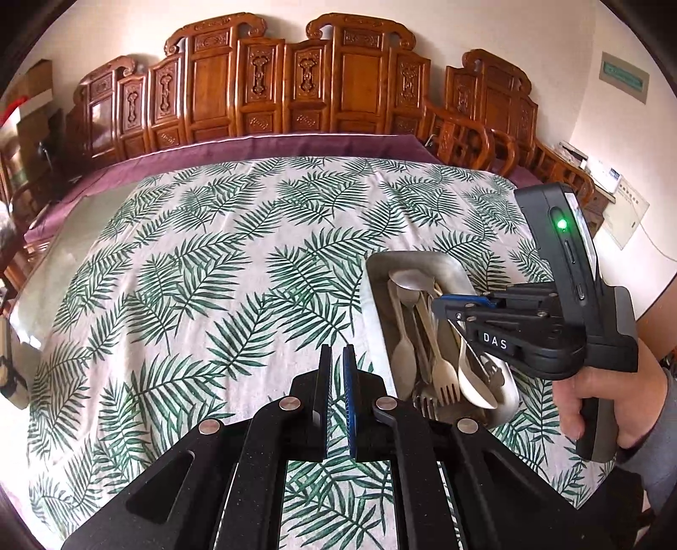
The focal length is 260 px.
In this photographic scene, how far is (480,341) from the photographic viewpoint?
150 mm

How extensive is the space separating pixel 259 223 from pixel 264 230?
0.073 feet

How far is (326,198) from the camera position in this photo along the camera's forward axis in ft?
1.483

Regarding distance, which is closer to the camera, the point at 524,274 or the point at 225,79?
the point at 524,274

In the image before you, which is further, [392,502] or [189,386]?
[189,386]

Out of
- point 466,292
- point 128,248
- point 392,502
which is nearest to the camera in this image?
point 392,502

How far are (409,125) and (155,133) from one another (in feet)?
4.218

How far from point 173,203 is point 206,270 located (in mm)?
238

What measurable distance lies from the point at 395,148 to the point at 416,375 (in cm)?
101.0

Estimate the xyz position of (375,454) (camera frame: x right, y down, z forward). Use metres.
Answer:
(0.011, 0.051, 0.067)

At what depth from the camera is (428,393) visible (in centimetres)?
22.8

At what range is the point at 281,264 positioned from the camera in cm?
33.4

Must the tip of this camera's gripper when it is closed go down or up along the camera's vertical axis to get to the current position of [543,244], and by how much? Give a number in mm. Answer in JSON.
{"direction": "up", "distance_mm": 57}

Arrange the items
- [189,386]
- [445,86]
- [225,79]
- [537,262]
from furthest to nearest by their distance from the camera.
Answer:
[445,86] → [225,79] → [537,262] → [189,386]

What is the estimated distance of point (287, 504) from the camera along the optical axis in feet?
0.532

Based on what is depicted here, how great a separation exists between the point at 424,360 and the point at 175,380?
10.31 inches

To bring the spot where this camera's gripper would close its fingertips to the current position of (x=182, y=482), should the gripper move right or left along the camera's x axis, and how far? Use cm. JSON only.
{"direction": "left", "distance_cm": 4.3}

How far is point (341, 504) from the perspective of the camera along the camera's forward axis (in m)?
0.167

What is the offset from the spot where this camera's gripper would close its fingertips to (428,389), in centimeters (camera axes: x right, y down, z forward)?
(8.9, 6.5, 9.9)

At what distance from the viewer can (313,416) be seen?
8.0cm

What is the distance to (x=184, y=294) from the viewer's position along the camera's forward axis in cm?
29.3

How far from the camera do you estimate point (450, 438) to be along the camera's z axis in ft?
0.218

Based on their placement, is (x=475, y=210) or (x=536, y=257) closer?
(x=536, y=257)

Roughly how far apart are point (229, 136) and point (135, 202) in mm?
779

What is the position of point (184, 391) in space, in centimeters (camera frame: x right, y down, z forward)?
(-15.6, 10.5, 21.6)

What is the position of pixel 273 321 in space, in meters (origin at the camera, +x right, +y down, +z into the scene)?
(-0.072, 0.037, 0.282)

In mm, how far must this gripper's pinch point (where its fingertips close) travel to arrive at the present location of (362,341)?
148
